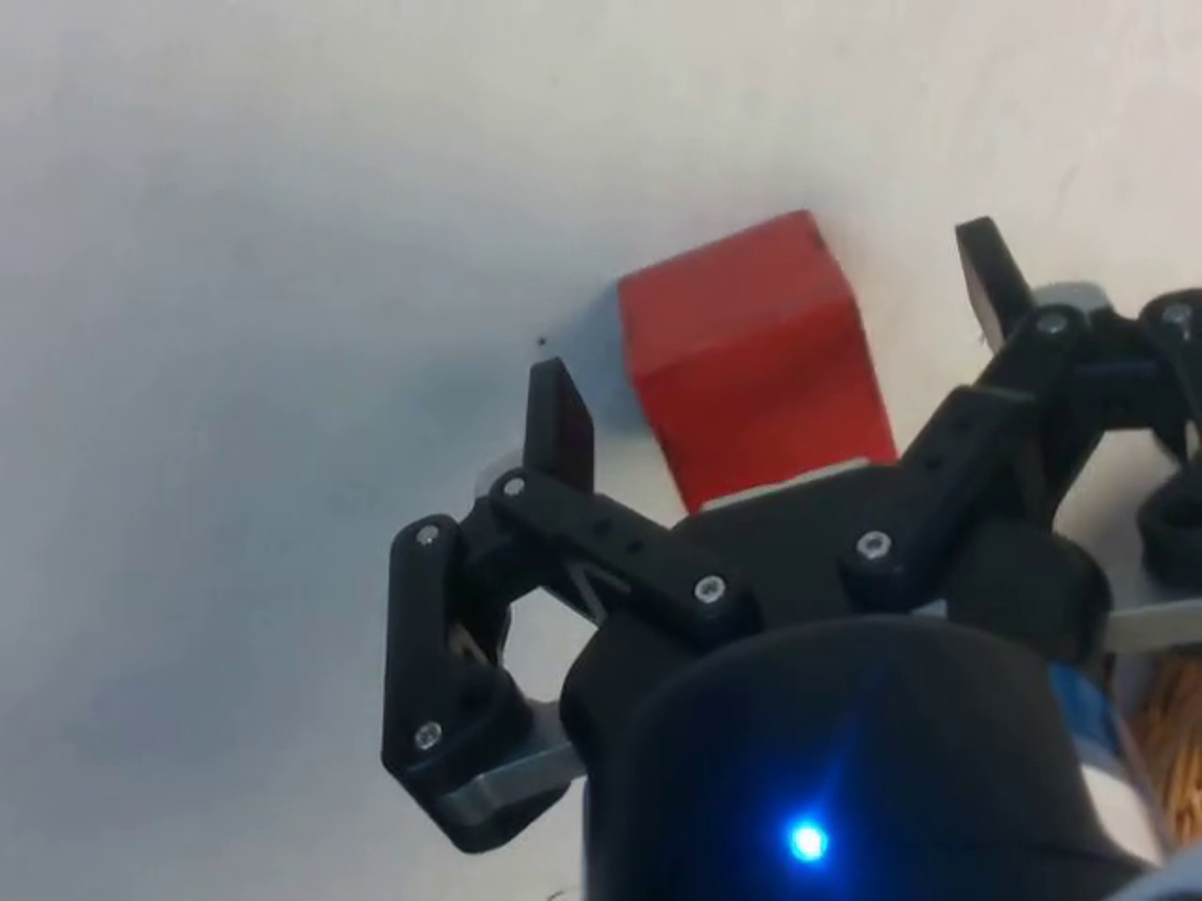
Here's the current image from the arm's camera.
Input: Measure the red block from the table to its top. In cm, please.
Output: around 5.1cm
